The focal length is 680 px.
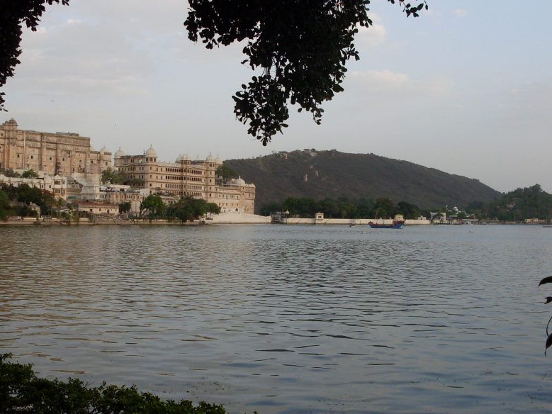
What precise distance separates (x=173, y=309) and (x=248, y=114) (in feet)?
32.3

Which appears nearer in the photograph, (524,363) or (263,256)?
(524,363)

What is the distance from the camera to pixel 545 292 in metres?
20.3

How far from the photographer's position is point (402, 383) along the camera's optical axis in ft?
27.6

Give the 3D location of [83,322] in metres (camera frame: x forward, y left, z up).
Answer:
(12.40, 3.54, -2.12)

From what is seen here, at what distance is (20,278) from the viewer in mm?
20244

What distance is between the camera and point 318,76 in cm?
532

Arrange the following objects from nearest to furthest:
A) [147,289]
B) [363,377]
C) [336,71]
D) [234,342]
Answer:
[336,71], [363,377], [234,342], [147,289]

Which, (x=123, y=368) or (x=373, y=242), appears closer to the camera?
(x=123, y=368)

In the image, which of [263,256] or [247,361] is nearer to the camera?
[247,361]

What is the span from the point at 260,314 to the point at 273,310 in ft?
2.51

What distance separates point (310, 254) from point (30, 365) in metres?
33.9

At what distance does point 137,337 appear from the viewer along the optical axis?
435 inches

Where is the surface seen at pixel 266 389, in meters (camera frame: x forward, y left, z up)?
(7.86, 0.11, -2.12)

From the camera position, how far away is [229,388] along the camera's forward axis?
310 inches

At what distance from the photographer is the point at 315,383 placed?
827 centimetres

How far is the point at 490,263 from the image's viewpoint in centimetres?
3356

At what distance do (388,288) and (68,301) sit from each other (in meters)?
9.54

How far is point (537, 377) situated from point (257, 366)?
369 centimetres

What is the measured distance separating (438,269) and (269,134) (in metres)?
24.2

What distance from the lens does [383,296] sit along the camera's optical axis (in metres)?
18.0

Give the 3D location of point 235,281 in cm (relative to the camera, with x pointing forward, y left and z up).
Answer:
(2193, 131, -240)

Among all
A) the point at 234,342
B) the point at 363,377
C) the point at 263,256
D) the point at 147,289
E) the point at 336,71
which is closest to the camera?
the point at 336,71
